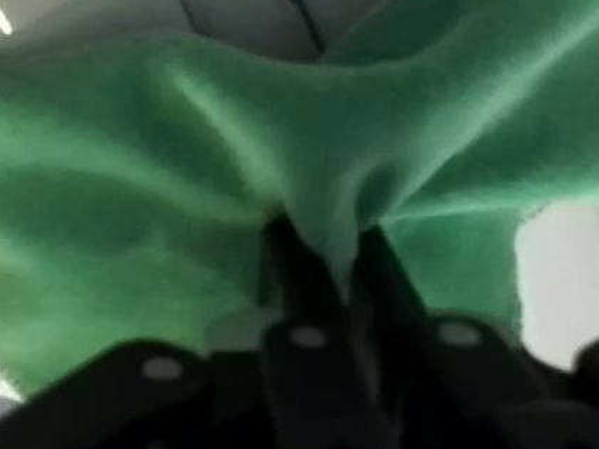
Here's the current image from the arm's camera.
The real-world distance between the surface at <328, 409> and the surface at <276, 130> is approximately 0.057 metres.
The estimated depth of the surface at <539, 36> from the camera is 0.161 metres.
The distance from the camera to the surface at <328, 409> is 0.109 metres.
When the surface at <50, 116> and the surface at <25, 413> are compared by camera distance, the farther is the surface at <50, 116>.
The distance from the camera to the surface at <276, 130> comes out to 0.155 metres.
